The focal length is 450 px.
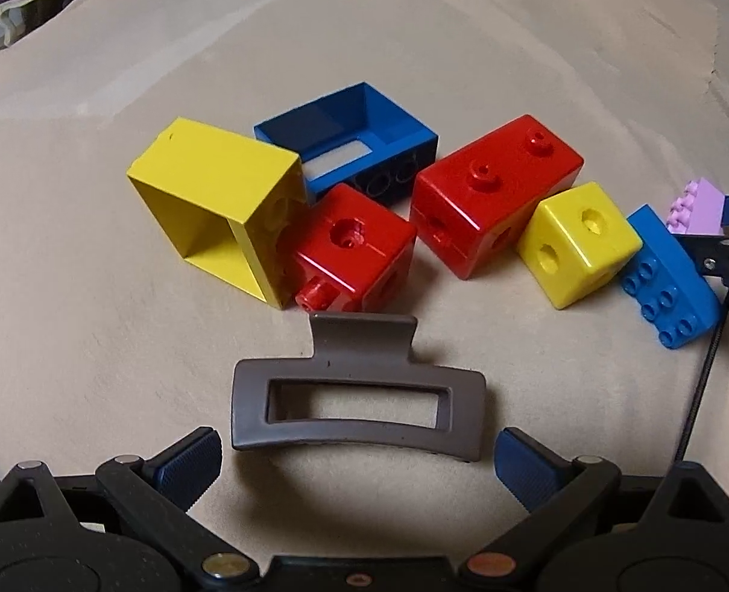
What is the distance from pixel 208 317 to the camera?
0.183 m

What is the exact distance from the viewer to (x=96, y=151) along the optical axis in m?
0.246

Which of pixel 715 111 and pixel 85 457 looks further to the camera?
pixel 715 111

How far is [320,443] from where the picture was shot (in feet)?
0.474

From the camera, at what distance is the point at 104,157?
9.47 inches

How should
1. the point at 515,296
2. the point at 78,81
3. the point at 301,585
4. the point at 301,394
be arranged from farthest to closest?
the point at 78,81
the point at 515,296
the point at 301,394
the point at 301,585

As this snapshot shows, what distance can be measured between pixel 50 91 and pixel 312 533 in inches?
17.29

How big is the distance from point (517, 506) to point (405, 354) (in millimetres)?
71

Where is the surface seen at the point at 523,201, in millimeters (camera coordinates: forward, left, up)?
(164, -61, 37)

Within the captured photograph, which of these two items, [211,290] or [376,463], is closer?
[376,463]

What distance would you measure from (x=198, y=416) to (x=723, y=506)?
0.561 feet

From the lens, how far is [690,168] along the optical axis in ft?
0.800

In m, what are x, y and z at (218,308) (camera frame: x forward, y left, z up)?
(0.185, 0.062, -0.005)

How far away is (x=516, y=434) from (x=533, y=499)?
0.022 metres

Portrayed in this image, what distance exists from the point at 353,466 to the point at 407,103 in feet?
0.673

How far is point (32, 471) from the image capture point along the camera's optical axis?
0.075m

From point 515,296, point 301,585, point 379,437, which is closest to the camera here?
point 301,585

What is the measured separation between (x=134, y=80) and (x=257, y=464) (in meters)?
0.311

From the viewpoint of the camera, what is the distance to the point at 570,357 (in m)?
0.173

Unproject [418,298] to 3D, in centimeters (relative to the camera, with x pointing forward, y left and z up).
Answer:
(18.5, -2.2, -0.1)

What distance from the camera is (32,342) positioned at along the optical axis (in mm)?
180

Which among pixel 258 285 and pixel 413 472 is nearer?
pixel 413 472

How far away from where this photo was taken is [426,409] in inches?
6.25
